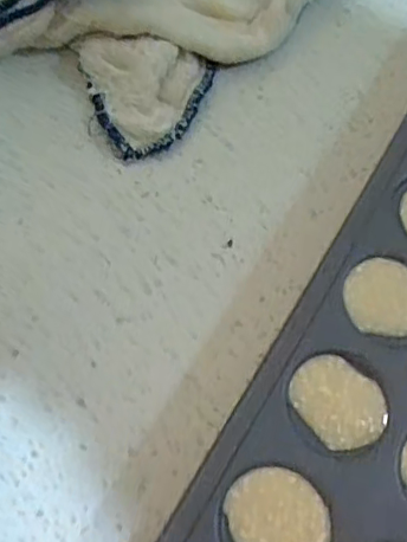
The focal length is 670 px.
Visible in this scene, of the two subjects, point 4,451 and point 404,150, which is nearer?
point 4,451

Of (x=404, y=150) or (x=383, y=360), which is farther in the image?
(x=404, y=150)

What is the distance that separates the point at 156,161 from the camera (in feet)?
0.952

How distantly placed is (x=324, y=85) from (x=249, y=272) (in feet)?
0.354

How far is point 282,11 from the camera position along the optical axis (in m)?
0.313

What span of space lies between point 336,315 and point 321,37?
6.15 inches

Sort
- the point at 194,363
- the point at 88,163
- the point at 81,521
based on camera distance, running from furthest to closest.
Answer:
the point at 88,163 > the point at 194,363 > the point at 81,521

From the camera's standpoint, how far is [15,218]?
0.271m

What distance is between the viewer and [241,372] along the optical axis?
0.849 feet

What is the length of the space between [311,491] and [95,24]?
0.692 feet

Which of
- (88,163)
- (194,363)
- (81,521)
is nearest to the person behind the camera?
(81,521)

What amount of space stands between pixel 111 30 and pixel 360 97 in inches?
4.80

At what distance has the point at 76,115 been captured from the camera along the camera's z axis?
11.62 inches

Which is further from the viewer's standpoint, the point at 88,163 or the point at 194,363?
the point at 88,163

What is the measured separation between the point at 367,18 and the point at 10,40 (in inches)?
7.20

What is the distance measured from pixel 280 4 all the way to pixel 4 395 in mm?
215

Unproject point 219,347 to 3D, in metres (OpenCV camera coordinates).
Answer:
(0.006, 0.029, 0.261)

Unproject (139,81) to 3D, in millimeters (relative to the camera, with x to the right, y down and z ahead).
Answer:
(-28, -83, 287)

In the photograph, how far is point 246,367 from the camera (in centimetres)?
25.9

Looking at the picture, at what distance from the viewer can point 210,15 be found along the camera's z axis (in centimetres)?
30.9

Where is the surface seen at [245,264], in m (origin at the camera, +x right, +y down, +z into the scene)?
(0.017, -0.003, 0.277)

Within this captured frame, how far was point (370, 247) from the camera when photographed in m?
0.259

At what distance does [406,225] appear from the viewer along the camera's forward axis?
0.266 m
